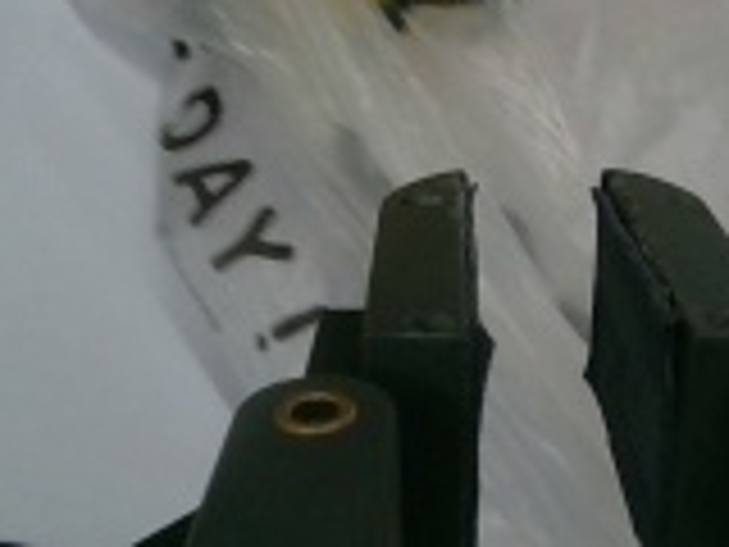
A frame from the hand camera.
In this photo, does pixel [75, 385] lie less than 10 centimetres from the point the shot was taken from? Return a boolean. False
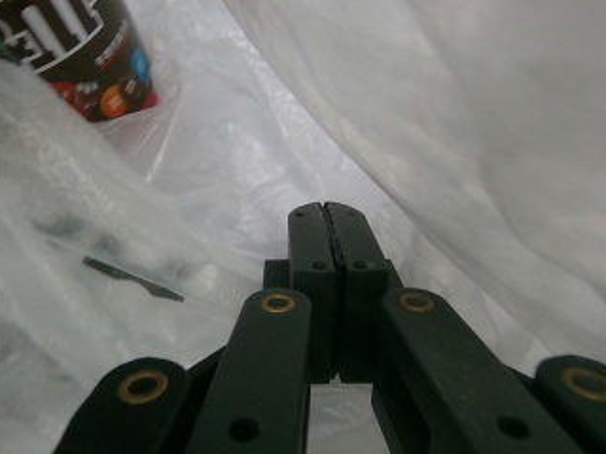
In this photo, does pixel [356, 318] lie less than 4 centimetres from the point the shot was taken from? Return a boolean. False
